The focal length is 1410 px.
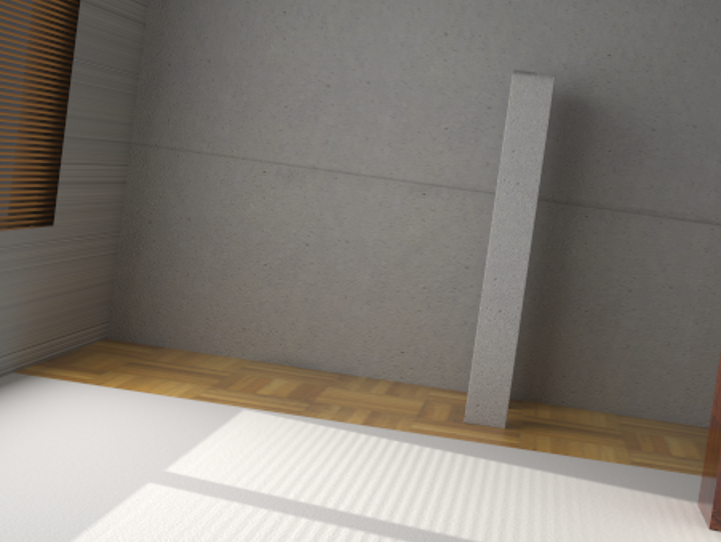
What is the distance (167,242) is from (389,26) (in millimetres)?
1694

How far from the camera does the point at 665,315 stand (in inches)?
296

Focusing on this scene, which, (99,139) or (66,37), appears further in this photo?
(99,139)

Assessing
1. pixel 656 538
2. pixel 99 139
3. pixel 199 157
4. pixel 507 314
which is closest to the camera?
pixel 656 538

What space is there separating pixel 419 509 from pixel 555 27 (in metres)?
3.42

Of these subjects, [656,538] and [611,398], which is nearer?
[656,538]

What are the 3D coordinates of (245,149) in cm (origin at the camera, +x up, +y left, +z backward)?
(66, 62, -774)

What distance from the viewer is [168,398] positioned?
6.39 metres

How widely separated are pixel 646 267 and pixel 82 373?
9.78ft

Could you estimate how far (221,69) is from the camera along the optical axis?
773 cm

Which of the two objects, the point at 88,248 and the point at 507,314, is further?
the point at 88,248

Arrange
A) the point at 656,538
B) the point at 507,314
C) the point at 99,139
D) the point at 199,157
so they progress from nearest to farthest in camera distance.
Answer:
1. the point at 656,538
2. the point at 507,314
3. the point at 99,139
4. the point at 199,157

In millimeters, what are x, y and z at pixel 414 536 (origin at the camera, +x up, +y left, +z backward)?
(-859, -177, -4581)

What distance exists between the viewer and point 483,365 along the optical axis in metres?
6.69

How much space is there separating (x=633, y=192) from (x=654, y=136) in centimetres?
32

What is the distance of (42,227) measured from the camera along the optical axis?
6642 mm

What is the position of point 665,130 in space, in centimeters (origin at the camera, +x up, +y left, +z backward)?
(75, -163, -744)

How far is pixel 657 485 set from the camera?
5.86 m

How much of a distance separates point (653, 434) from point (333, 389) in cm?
164

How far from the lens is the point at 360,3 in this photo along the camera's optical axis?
25.0 ft

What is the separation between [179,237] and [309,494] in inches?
123

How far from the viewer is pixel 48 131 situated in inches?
266

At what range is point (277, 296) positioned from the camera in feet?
25.5
